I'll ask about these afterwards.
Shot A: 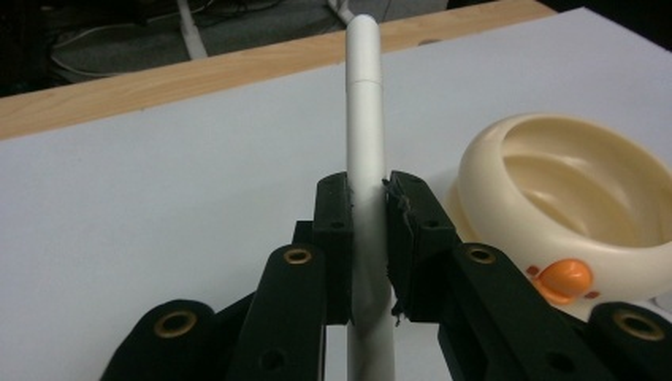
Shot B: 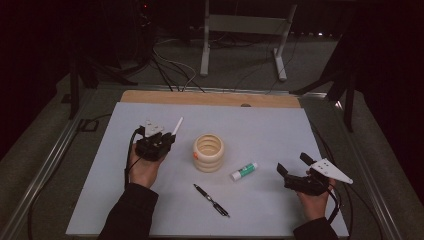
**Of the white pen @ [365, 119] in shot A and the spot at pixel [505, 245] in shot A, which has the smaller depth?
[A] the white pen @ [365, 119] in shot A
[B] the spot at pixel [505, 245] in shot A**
A

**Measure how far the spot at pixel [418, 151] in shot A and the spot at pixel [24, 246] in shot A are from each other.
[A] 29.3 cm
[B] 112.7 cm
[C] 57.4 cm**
A

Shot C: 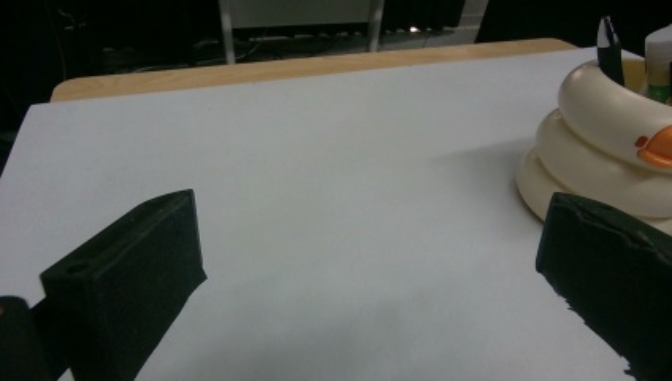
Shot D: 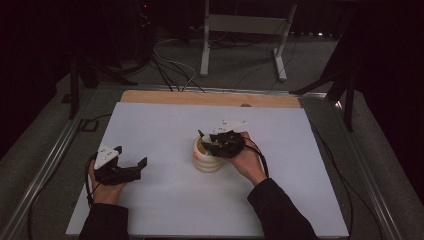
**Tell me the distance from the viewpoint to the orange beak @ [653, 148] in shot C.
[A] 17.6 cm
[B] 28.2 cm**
A

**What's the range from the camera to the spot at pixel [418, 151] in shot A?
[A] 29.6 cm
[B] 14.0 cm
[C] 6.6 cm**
A

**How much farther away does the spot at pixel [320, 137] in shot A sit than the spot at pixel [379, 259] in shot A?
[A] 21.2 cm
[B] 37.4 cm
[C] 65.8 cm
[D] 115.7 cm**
A

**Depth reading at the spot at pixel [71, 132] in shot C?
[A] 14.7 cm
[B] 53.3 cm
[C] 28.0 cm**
C

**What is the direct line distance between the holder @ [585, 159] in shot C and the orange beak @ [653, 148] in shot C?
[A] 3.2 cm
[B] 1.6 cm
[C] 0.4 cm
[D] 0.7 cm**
A

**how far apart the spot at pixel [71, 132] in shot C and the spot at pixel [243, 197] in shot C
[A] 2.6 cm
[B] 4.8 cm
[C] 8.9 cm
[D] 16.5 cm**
D

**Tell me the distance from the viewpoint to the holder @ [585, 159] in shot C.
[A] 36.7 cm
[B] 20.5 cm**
B

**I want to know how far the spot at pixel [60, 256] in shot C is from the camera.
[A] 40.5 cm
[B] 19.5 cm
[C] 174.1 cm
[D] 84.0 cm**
B

